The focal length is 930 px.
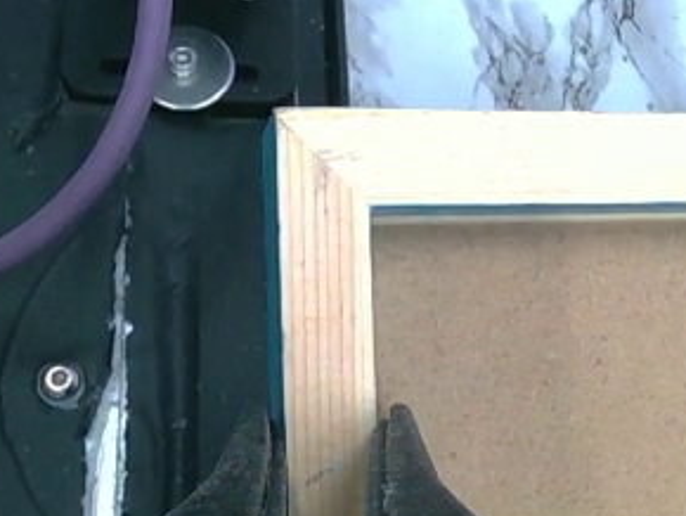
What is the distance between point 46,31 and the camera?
0.935 feet

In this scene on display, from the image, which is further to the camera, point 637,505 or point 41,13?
point 41,13

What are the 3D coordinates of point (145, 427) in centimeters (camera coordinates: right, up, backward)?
(-5.2, -4.4, -24.4)

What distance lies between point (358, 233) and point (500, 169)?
0.026 metres

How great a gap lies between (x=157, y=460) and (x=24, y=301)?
5.6 centimetres

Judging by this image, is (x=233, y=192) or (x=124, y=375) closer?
(x=124, y=375)

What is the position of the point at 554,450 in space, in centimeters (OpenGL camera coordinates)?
(3.6, -3.3, -15.4)

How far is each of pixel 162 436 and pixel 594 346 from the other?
0.424 ft

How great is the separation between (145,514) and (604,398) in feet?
0.424

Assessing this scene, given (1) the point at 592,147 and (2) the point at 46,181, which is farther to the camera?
(2) the point at 46,181

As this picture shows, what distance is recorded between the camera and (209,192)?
0.275 m

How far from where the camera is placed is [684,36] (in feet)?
1.062

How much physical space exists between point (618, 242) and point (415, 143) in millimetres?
42

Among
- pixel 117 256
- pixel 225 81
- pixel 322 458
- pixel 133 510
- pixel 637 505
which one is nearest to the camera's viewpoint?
pixel 322 458

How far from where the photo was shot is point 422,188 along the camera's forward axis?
0.145 metres

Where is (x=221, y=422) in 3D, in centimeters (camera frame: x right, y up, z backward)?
(-3.2, -4.4, -24.8)

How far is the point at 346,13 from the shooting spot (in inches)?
12.14

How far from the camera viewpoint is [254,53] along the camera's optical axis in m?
0.288

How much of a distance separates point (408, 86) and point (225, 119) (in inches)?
2.35

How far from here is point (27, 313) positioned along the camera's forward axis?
9.85 inches

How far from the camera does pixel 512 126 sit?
0.489 feet

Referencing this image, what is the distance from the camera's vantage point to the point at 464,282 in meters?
0.154

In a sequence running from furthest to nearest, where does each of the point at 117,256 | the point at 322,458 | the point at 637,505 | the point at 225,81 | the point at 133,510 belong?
the point at 225,81 > the point at 117,256 > the point at 133,510 > the point at 637,505 > the point at 322,458
